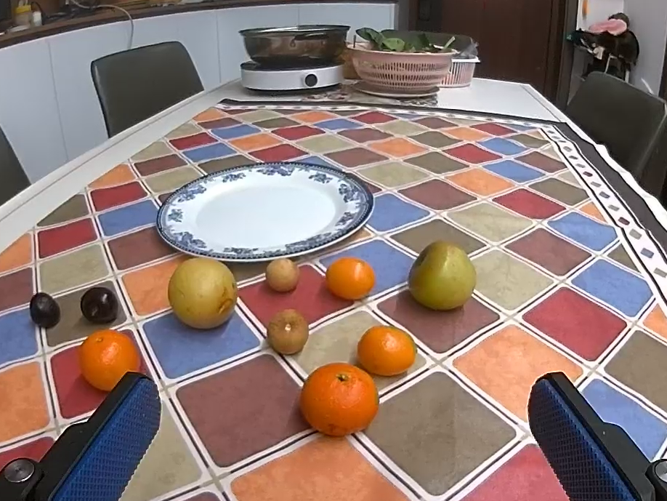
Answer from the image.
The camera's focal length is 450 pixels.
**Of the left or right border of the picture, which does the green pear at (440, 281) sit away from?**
left

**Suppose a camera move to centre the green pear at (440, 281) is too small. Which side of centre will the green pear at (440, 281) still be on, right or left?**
right

